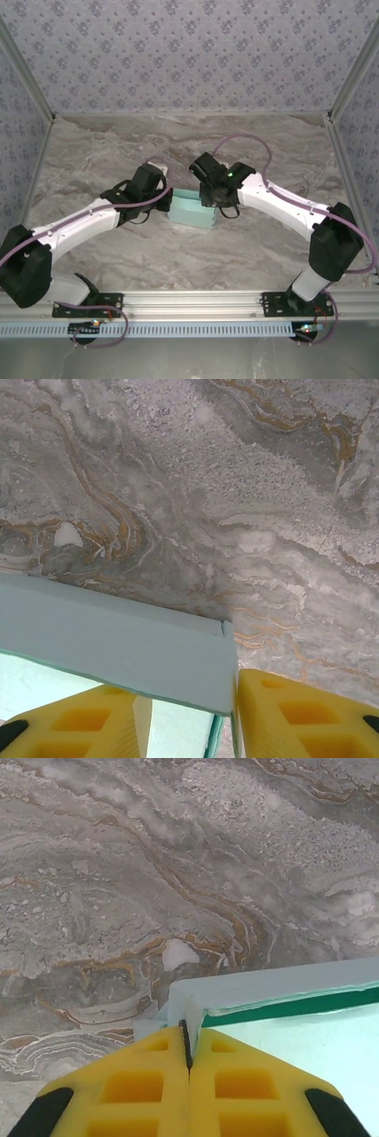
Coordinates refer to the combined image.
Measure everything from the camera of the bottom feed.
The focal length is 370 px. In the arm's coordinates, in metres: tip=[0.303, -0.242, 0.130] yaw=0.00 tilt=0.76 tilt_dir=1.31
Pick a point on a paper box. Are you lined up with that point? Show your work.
Paper box: at (349, 1051)
Going straight down, the gripper lands at: (137, 1034)
Error right in the image ≈ 0.065 m
Error up in the image ≈ -0.004 m
Image right, in the arm's axes = (cos(yaw), sin(yaw)) = (cos(0.00), sin(0.00)) = (1.000, 0.000)
Image up, in the arm's axes = (-sin(yaw), cos(yaw)) = (0.000, 1.000)
Move = error right · image right + error up · image up = 0.065 · (1.000, 0.000) + (-0.004) · (0.000, 1.000) = (0.065, -0.004) m
Target = tip + move = (0.303, -0.242) + (0.065, -0.004) = (0.368, -0.246) m
Distance to move = √(0.065² + (-0.004)²) = 0.065 m
Lined up (within 0.02 m)? 0.065 ≥ 0.02, so no
